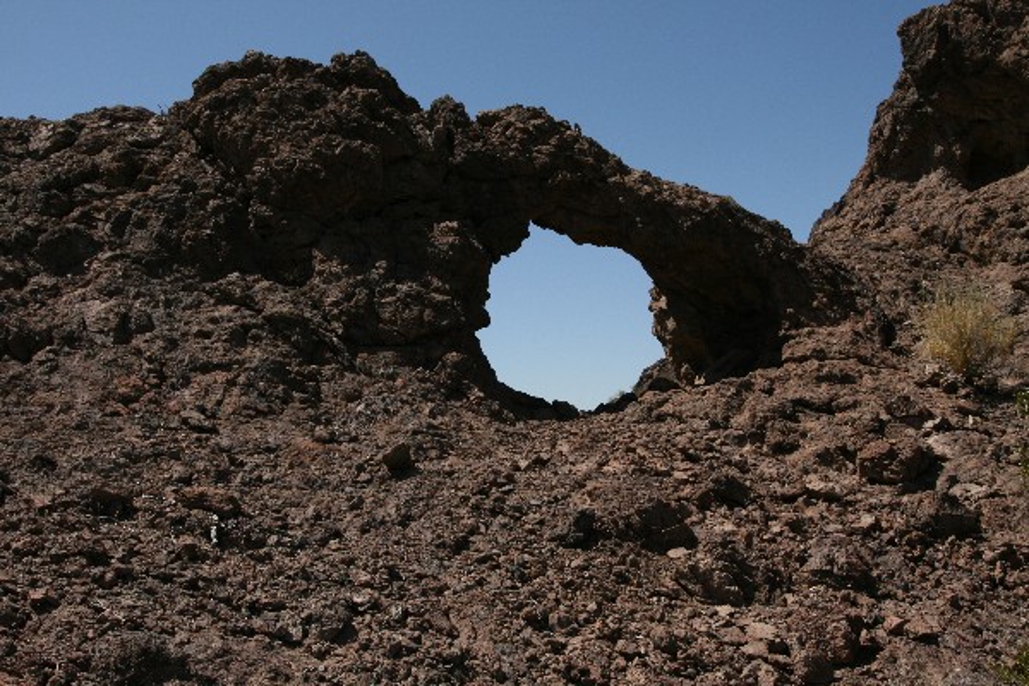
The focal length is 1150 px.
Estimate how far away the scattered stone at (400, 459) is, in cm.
703.5
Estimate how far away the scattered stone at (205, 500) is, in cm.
634.0
